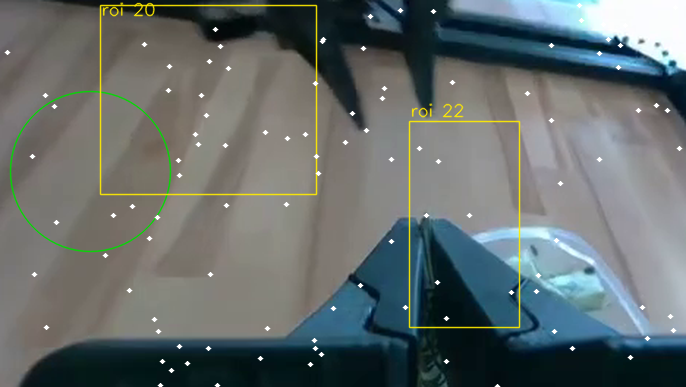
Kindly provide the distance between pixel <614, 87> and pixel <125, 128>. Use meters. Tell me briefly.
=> Somewhere around 0.469 meters.
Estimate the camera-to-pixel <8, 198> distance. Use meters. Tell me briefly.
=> That's 0.311 meters.
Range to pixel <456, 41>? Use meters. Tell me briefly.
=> It's 0.472 meters away.
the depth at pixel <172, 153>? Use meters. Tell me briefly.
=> It's about 0.350 meters away.
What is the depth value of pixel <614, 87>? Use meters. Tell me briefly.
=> Looks like 0.479 meters.
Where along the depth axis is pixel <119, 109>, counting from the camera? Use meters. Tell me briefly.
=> Estimated at 0.377 meters.
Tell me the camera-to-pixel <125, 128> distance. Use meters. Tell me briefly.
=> 0.363 meters, roughly.
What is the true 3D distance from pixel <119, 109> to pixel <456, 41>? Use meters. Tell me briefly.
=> Around 0.315 meters.
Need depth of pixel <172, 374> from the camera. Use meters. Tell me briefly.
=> Depth: 0.036 meters.
